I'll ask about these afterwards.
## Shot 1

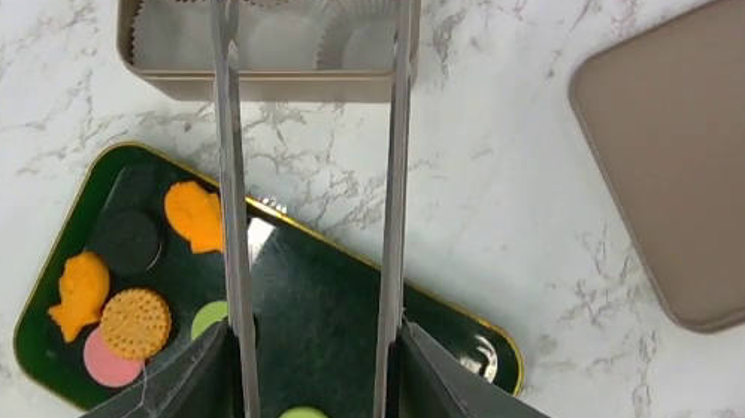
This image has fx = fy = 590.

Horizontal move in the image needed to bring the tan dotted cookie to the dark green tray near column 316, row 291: right.
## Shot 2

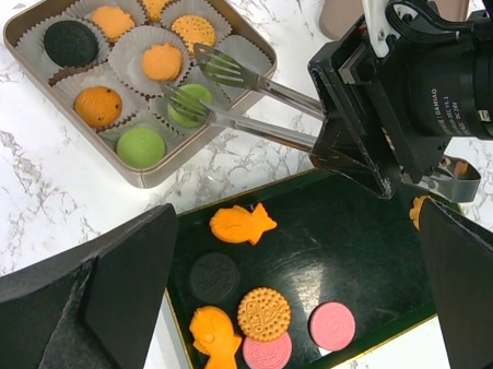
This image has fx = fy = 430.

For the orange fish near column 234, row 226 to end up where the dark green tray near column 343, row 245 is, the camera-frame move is 106mm to the right, 26mm down and 41mm forward.
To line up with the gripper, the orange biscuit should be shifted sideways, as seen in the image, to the right.
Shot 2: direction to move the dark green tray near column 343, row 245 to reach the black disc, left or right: left
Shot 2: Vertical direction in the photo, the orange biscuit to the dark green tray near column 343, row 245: up.
